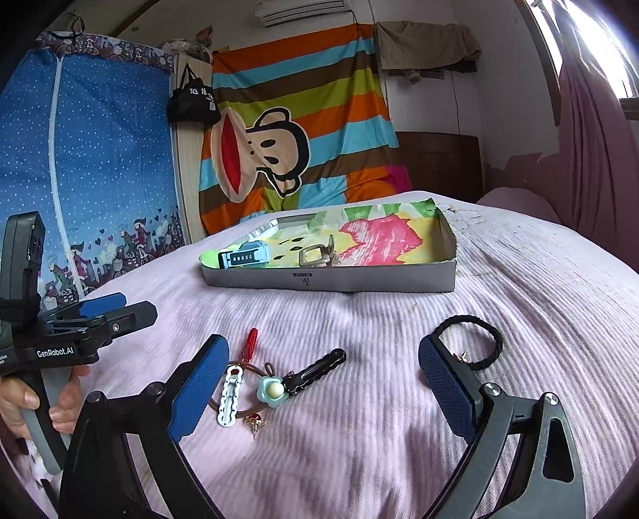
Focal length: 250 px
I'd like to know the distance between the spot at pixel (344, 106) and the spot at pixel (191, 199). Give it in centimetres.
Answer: About 116.2 centimetres.
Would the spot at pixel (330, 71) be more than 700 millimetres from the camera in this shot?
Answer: yes
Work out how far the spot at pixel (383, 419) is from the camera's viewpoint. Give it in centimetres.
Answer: Looks like 13.2 centimetres.
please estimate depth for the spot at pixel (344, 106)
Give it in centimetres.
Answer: Approximately 137.7 centimetres.
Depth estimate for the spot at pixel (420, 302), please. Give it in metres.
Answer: 0.211 metres.
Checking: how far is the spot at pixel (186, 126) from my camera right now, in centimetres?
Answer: Approximately 118.2 centimetres.
